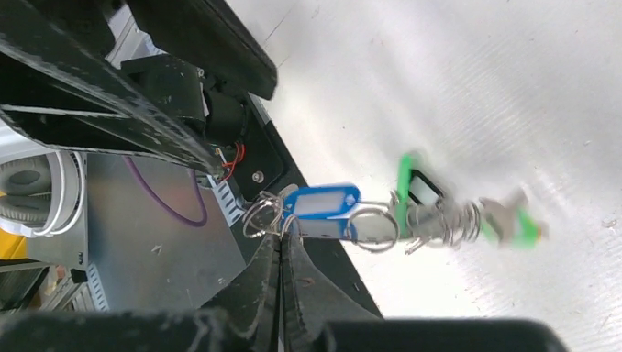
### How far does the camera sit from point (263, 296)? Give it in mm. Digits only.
85

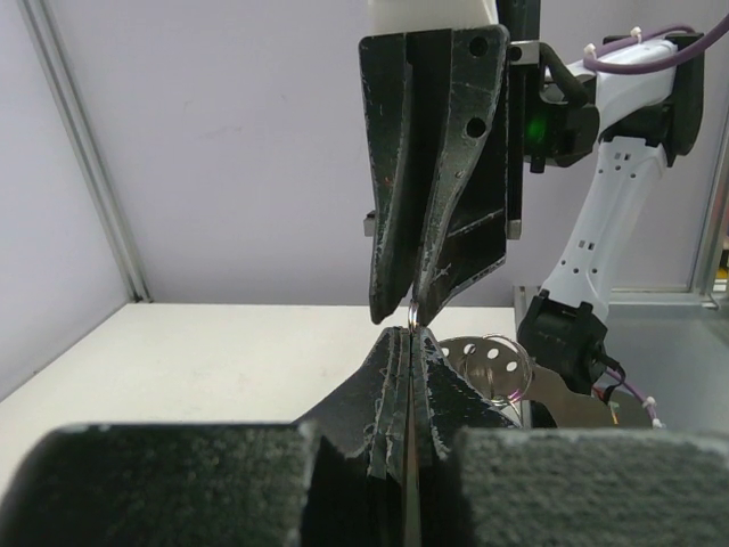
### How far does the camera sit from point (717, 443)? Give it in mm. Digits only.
31

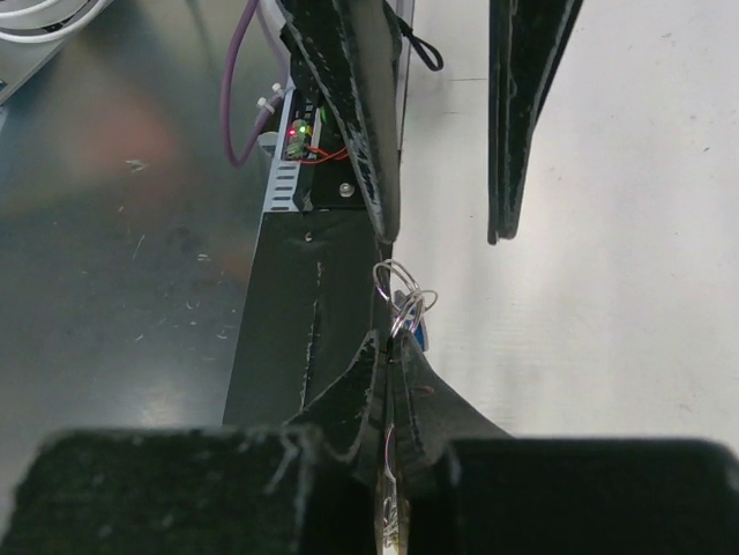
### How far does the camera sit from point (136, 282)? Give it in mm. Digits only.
477

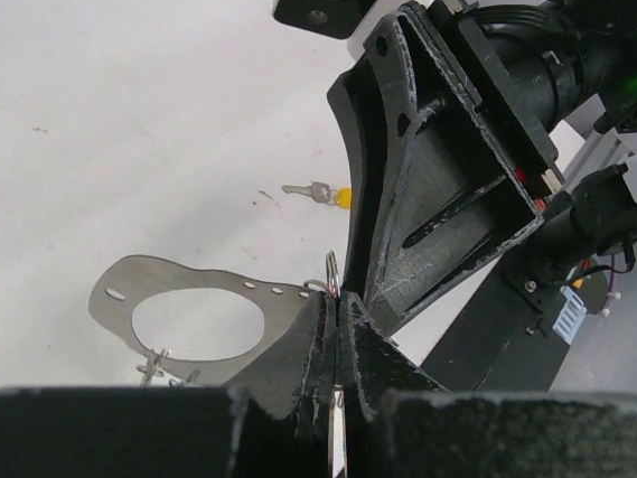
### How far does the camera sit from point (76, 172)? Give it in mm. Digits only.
412

